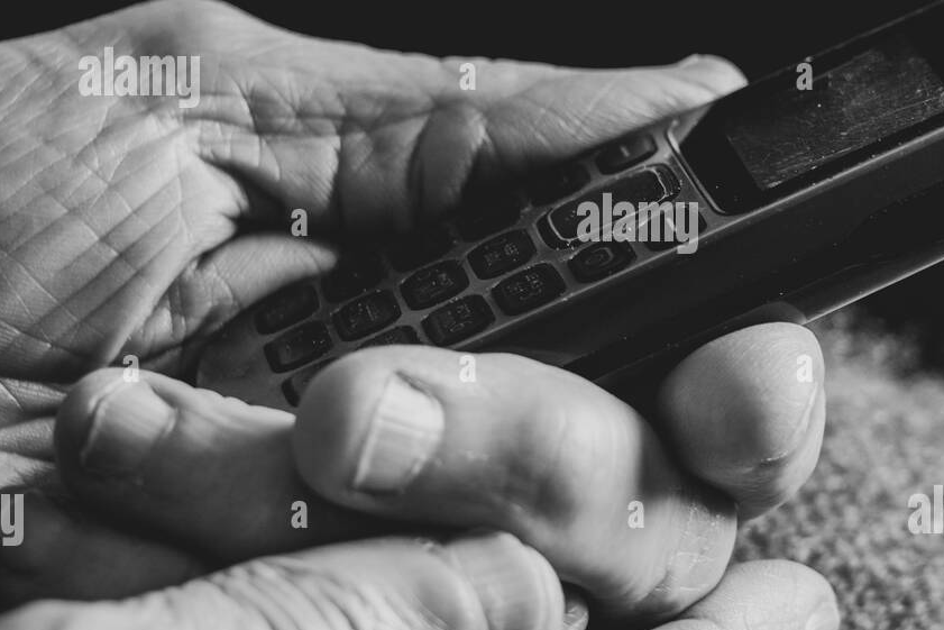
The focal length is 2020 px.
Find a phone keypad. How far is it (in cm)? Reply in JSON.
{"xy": [473, 273], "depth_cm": 27.1}
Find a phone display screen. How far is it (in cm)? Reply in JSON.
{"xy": [890, 85], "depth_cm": 27.1}
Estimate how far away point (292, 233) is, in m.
0.303
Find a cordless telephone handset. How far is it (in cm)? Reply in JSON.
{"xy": [752, 195], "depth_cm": 26.7}
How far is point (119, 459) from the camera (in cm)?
24.7
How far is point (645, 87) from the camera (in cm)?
29.5
